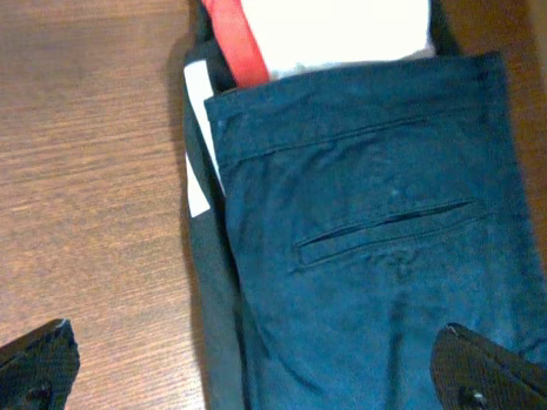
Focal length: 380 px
I'd like the distance from the camera to the spot at (287, 308). I need it in inches.
9.0
Guess how far the spot at (546, 314) is from the lens. I need it in inches.
11.3
Camera distance of the spot at (300, 138) in inches?
8.7
From the camera's point of view, is the spot at (266, 11) more than 10 inches away?
No
I need to know: is the spot at (305, 55) over 4 inches from the camera?
Yes
